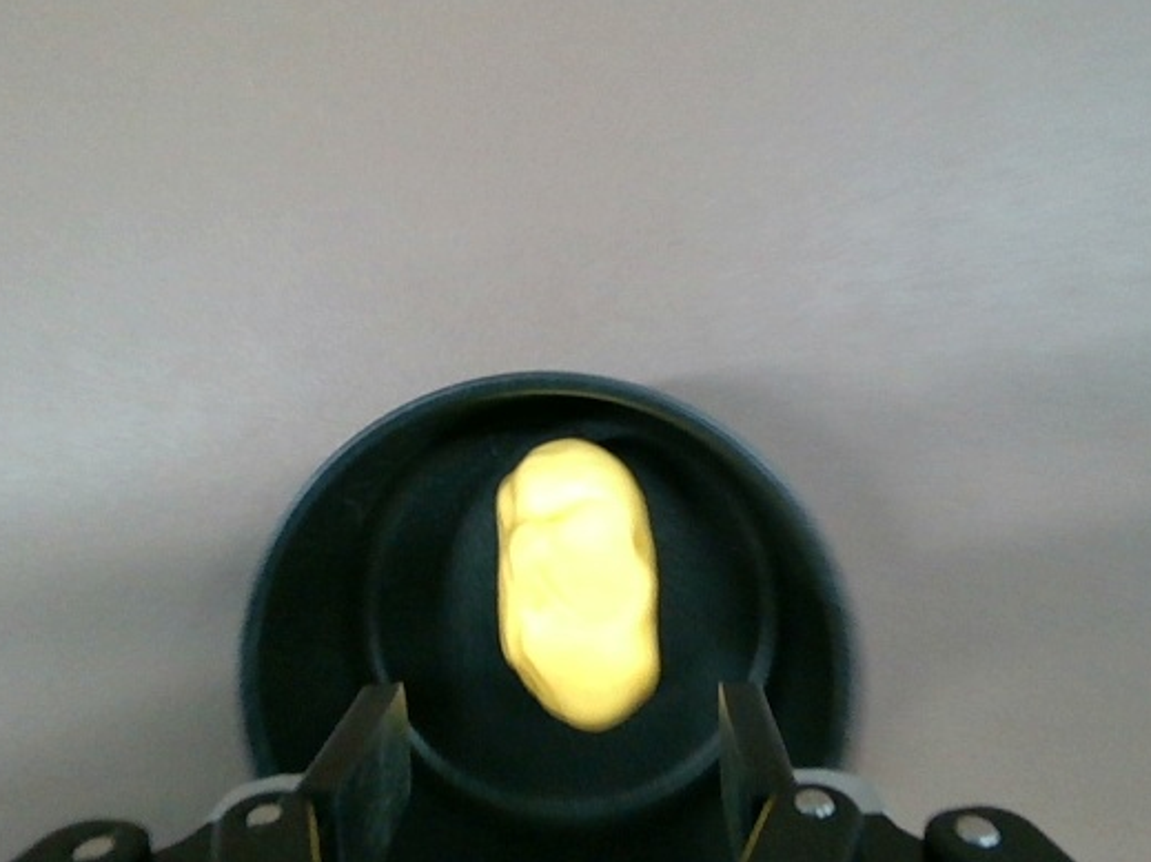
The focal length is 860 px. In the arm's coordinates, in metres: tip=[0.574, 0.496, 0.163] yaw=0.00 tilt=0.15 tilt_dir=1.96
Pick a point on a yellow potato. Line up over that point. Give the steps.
Yellow potato: at (575, 524)
Spot straight below the gripper: (598, 604)
Error right in the picture: about -0.007 m
Error up in the picture: about 0.026 m
Picture right, in the arm's axes = (cos(yaw), sin(yaw)) = (cos(0.00), sin(0.00)) = (1.000, 0.000)
Picture up, in the arm's axes = (-sin(yaw), cos(yaw)) = (0.000, 1.000)
Move = error right * picture right + error up * picture up = -0.007 * (1.000, 0.000) + 0.026 * (0.000, 1.000) = (-0.007, 0.026) m
New position = tip + move = (0.574, 0.496) + (-0.007, 0.026) = (0.567, 0.522) m
Length of the move = sqrt((-0.007)^2 + 0.026^2) = 0.027 m
Lined up already (within 0.02 m)? 0.027 >= 0.02, so no
